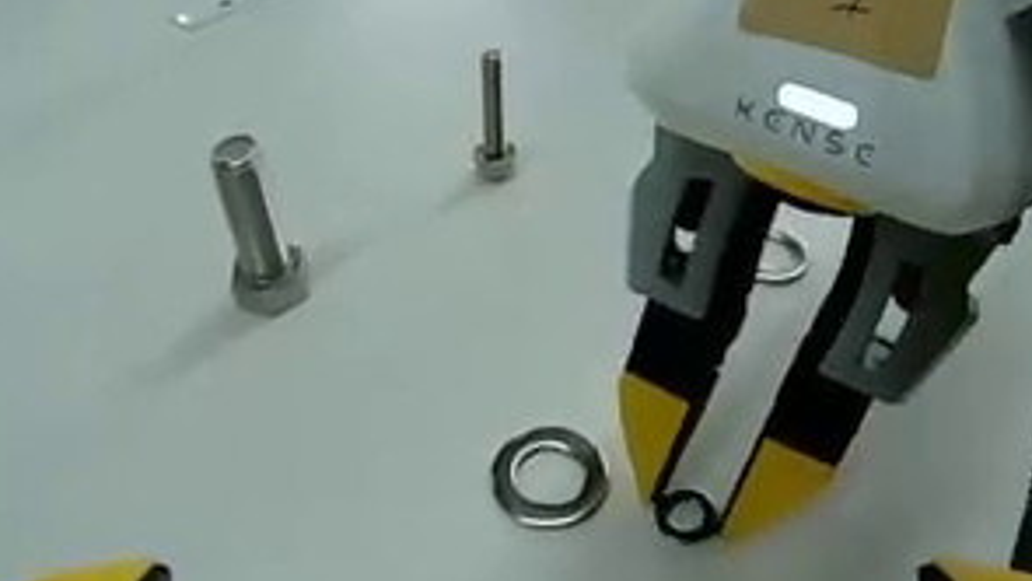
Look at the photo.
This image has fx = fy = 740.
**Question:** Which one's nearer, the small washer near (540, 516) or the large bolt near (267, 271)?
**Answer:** Closer: the small washer

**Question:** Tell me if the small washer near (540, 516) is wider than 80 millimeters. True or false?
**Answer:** false

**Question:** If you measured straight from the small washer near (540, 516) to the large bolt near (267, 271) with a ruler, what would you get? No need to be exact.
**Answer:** I'd say 14 centimeters.

